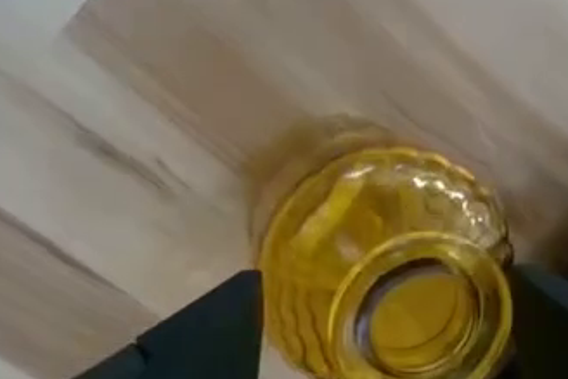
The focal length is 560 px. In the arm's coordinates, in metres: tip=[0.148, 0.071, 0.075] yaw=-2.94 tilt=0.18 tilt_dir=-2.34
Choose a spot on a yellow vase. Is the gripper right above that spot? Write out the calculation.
Yellow vase: pixel (418, 289)
Going straight down, the gripper lands at: (379, 278)
Offset right in the image ≈ 0.008 m
Offset up in the image ≈ -0.003 m
Image right, in the arm's axes = (cos(yaw), sin(yaw)) = (cos(-2.94), sin(-2.94)) = (-0.980, -0.200)
Image up, in the arm's axes = (-sin(yaw), cos(yaw)) = (0.200, -0.980)
Move = offset right × image right + offset up × image up = 0.008 × (-0.980, -0.200) + (-0.003) × (0.200, -0.980) = (-0.008, 0.001) m
Goal = tip + move = (0.148, 0.071) + (-0.008, 0.001) = (0.140, 0.072) m
Length of the move = √((-0.008)² + 0.001²) = 0.008 m
Lined up (within 0.02 m)? 0.008 < 0.02, so yes
